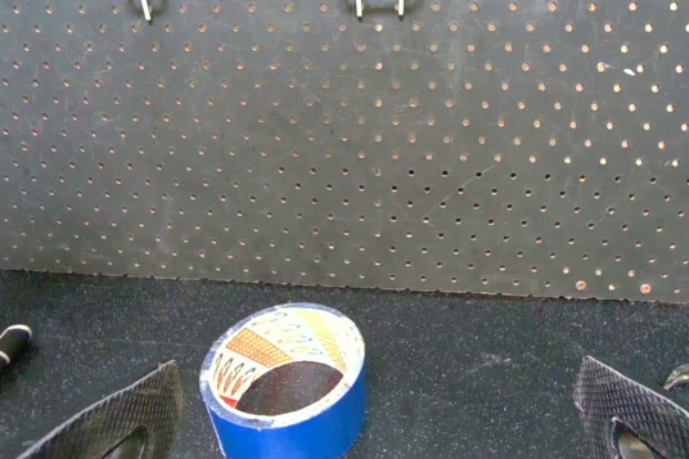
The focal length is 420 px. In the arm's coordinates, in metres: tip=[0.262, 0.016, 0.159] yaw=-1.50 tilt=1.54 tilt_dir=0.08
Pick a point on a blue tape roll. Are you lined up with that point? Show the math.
Blue tape roll: at (283, 378)
Spot straight below the gripper: below the image
Gap right in the image: about -0.068 m
Gap up in the image: about 0.124 m
Image right, in the arm's axes = (cos(yaw), sin(yaw)) = (cos(-1.50), sin(-1.50)) = (0.071, -0.997)
Image up, in the arm's axes = (-sin(yaw), cos(yaw)) = (0.997, 0.071)
Move = gap right * image right + gap up * image up = -0.068 * (0.071, -0.997) + 0.124 * (0.997, 0.071) = (0.119, 0.077) m
Goal = tip + move = (0.262, 0.016) + (0.119, 0.077) = (0.381, 0.093) m
Length of the move = sqrt(0.119^2 + 0.077^2) = 0.142 m
Lined up (within 0.02 m)? 0.142 >= 0.02, so no
